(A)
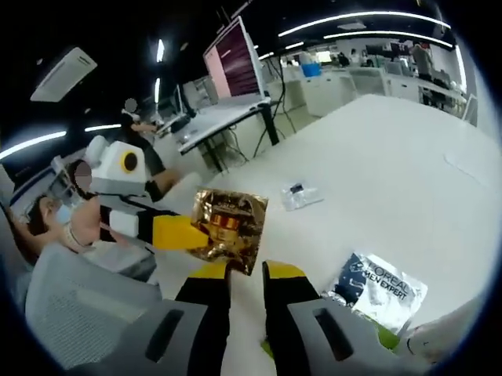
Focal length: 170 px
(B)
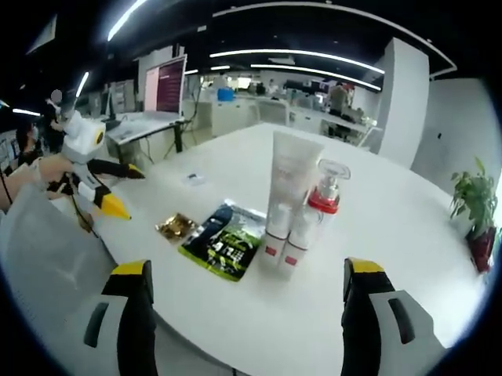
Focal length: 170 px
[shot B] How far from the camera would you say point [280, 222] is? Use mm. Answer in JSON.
{"answer_mm": 179}
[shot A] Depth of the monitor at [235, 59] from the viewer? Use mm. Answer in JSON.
{"answer_mm": 358}
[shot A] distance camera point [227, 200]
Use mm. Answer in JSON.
{"answer_mm": 132}
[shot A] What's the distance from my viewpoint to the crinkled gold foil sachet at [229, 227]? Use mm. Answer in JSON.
{"answer_mm": 129}
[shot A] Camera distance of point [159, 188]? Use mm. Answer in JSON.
{"answer_mm": 1193}
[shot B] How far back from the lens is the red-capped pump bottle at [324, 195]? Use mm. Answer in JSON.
{"answer_mm": 173}
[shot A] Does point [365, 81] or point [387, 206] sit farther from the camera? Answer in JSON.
{"answer": "point [365, 81]"}
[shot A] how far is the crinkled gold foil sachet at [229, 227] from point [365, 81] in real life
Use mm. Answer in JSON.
{"answer_mm": 1954}
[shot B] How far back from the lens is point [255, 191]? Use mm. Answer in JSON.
{"answer_mm": 409}
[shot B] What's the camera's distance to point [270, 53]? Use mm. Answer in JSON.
{"answer_mm": 4075}
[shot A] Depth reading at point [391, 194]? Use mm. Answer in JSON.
{"answer_mm": 192}
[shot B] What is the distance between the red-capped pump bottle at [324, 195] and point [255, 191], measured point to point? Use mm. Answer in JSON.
{"answer_mm": 245}
